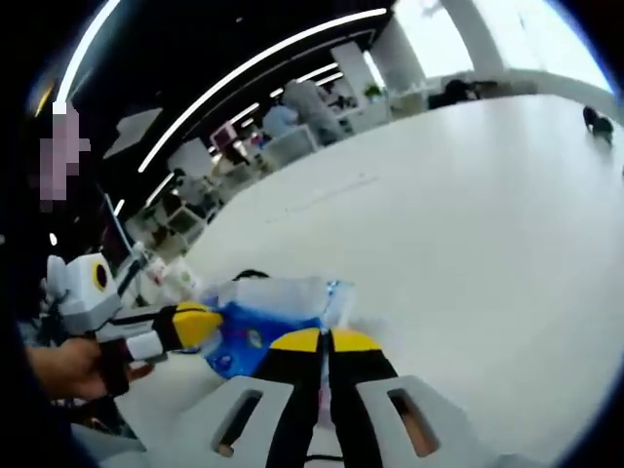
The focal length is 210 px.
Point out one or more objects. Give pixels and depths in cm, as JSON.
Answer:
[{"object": "bag", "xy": [265, 310], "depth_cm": 15.1}]

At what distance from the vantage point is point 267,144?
1.65 meters

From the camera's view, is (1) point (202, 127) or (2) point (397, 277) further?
(1) point (202, 127)

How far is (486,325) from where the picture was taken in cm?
11.8

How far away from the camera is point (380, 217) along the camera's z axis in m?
0.30

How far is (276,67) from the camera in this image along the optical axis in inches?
146.56

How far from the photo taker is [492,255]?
0.16m

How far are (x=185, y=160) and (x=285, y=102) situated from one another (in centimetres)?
388.5

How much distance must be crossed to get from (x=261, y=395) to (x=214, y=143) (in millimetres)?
3848

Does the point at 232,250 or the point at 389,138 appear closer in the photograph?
the point at 232,250

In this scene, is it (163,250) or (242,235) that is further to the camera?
(163,250)

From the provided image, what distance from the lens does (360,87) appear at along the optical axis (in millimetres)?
4228

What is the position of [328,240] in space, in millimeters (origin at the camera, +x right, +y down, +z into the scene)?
(11, 3, 321)

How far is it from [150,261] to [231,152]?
248.3 cm

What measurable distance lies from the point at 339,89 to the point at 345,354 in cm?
617.5

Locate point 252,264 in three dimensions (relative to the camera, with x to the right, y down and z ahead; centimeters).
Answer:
(-13.0, 5.0, 37.4)

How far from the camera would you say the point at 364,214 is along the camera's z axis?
1.078 feet

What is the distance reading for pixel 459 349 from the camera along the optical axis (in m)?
0.12
